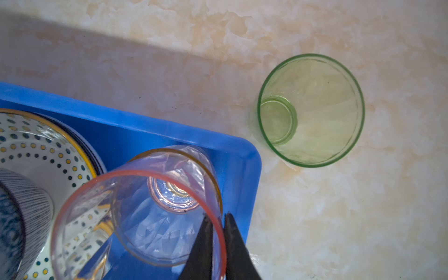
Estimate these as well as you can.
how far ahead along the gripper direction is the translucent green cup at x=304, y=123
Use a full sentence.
Projected onto the approach axis, the distance from the fingertips to the translucent green cup at x=304, y=123 comes to 13.2 centimeters.
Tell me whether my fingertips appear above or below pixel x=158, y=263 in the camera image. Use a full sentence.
In the camera image, the fingertips are above pixel x=158, y=263.
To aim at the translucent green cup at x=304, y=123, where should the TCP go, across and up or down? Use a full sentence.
In the wrist camera view, aligning the jaws with the translucent green cup at x=304, y=123 takes a move of 12.0 centimeters right and 0.3 centimeters up.
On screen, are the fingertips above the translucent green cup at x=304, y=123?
No.
